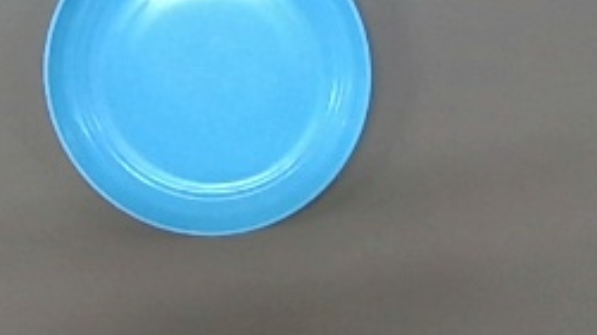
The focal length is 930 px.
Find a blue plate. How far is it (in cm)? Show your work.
Pixel: (208, 46)
Edge pixels: (46, 72), (369, 72)
Apparent size = 369 - 46 = 323 px
True size ≈ 19.6 cm
Depth = focal length × true size / apparent size = 930 × 19.6 / 323 = 56.4 cm
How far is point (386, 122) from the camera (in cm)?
58.5
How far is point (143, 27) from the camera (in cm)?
56.7
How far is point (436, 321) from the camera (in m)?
0.610
